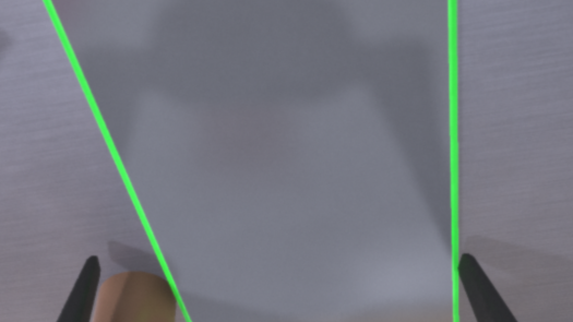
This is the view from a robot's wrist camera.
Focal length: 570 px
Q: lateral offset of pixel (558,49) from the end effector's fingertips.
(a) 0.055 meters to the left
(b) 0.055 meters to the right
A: b
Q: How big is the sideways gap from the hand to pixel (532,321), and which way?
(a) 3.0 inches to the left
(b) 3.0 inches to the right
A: b
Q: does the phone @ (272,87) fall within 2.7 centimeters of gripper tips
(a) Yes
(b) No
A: b
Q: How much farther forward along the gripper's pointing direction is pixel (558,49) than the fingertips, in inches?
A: 0.4 inches
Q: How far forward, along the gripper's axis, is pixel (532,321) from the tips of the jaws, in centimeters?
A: 0.7 centimeters
